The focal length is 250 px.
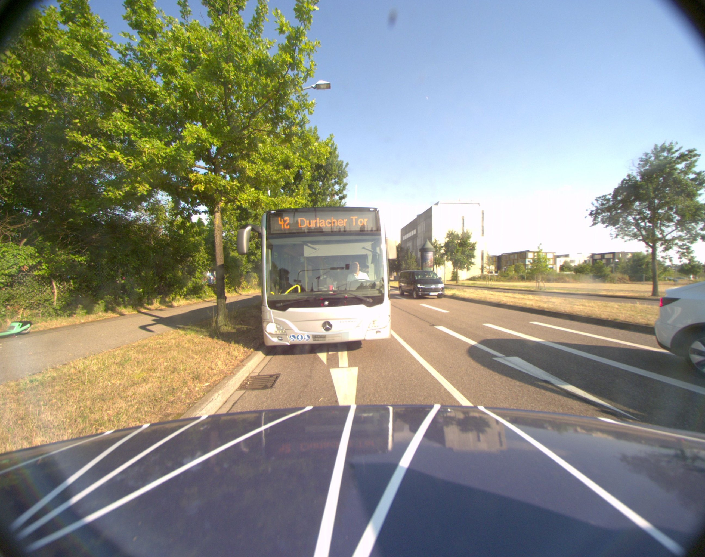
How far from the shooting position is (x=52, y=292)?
23.3 feet

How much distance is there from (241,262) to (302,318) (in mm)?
1393

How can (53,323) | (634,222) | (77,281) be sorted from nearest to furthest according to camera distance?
(53,323), (77,281), (634,222)

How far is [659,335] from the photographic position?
152 inches

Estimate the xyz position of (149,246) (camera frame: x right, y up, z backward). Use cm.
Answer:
(-1022, 174, -1236)

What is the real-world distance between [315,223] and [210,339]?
389 cm

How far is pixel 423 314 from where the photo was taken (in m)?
10.4

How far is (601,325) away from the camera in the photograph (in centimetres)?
699

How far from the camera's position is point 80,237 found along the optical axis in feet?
29.4

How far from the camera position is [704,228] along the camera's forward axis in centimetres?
1499

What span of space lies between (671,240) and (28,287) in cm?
3359

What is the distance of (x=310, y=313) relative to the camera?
453 cm

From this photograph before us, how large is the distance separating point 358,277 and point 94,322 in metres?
8.76

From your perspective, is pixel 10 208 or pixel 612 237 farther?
pixel 612 237

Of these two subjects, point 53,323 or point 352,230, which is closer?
point 352,230

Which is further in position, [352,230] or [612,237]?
[612,237]

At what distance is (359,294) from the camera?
192 inches

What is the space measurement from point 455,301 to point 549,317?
644 centimetres

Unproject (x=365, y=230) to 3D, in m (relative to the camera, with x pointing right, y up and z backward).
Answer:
(0.22, 0.99, -4.84)

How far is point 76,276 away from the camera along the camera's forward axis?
781cm

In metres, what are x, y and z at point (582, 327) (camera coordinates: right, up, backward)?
(6.83, -1.37, -7.40)

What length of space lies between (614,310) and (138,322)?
17.4 meters

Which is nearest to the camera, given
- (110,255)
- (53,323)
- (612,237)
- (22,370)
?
(22,370)
